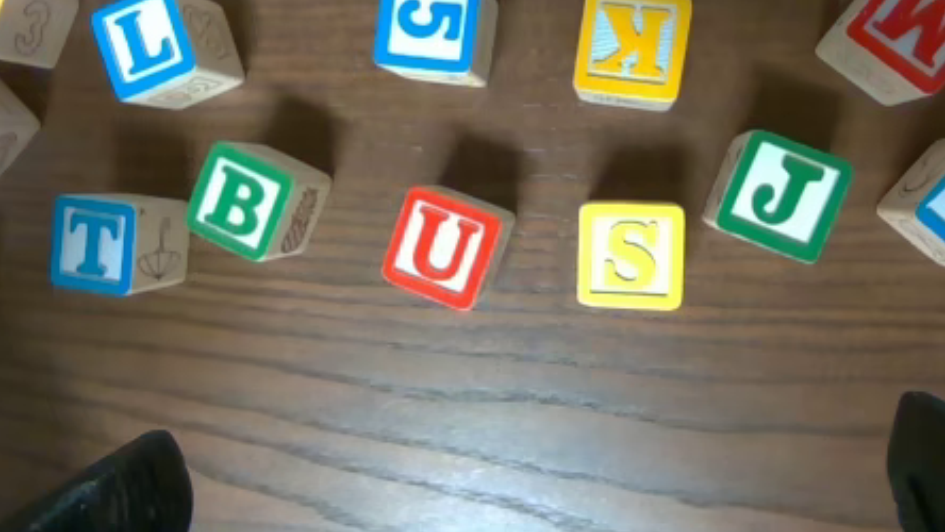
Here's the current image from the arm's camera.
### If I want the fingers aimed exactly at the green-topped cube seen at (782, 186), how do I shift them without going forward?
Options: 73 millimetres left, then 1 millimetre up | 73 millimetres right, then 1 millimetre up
73 millimetres right, then 1 millimetre up

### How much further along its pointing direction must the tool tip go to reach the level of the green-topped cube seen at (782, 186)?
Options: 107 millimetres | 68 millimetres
107 millimetres

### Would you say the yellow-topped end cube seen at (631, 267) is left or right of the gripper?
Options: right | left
right

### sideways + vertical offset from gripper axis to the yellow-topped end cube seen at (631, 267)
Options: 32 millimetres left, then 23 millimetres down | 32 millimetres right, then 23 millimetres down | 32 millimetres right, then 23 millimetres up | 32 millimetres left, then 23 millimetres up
32 millimetres right, then 23 millimetres down

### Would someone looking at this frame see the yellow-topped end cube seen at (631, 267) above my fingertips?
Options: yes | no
yes

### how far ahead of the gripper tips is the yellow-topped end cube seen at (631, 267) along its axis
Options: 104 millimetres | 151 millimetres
104 millimetres

